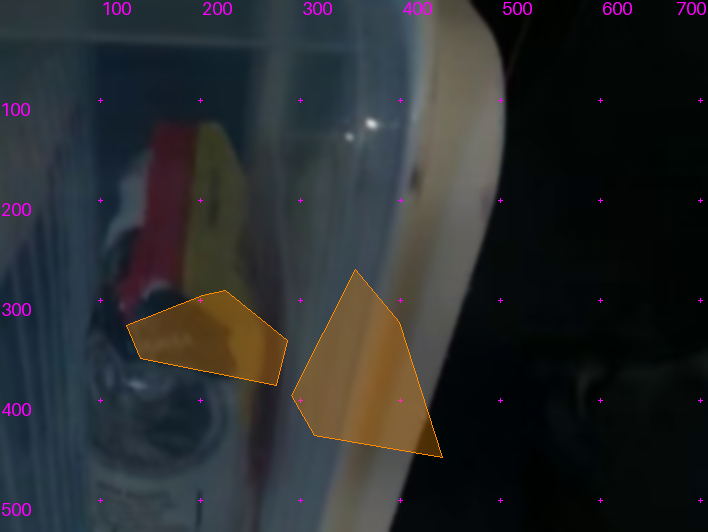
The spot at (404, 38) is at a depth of 69 millimetres.
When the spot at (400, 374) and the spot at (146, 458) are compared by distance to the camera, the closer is the spot at (400, 374).
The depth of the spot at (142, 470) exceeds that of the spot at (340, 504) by 57 millimetres.
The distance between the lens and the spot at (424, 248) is 76 millimetres.
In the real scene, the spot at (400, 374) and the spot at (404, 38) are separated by 35 millimetres, point to point.
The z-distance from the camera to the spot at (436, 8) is 70 millimetres.
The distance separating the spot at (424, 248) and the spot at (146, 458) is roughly 100 millimetres.
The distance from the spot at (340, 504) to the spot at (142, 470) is 71 millimetres.
